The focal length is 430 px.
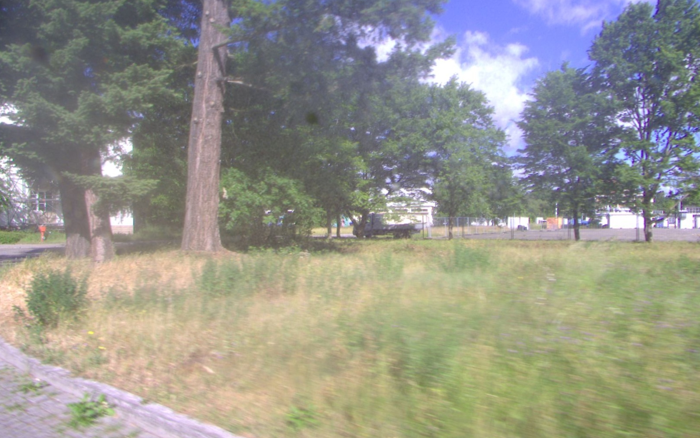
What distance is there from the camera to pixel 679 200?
21.4 metres

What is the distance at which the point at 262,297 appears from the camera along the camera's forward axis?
268 inches

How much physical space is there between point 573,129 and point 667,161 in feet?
13.5

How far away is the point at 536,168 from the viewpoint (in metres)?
23.5

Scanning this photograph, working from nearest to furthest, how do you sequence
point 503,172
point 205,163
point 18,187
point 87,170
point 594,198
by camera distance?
point 87,170 < point 205,163 < point 594,198 < point 503,172 < point 18,187

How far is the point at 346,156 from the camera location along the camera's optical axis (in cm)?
2424

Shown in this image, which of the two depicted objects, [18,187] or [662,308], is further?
[18,187]

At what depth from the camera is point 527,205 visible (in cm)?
2623

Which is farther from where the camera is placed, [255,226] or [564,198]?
[564,198]

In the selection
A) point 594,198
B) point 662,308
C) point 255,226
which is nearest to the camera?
point 662,308

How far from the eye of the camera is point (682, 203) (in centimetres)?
1823

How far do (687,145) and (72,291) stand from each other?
77.1 ft

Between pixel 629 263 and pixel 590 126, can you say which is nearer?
pixel 629 263

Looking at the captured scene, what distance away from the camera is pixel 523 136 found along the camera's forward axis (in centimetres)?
2502

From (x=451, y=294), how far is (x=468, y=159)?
17328mm

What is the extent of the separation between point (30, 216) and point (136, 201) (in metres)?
33.0

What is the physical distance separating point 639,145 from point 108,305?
70.0 feet

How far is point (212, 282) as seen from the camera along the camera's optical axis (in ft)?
23.9

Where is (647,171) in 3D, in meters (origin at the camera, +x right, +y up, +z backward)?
(13.51, 2.08, -19.05)

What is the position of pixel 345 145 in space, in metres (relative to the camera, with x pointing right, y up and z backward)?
(-0.20, 3.72, -22.56)

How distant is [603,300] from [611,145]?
1977cm

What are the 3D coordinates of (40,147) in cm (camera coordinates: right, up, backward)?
(-710, 157, -1000)

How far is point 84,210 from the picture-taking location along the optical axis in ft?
39.9
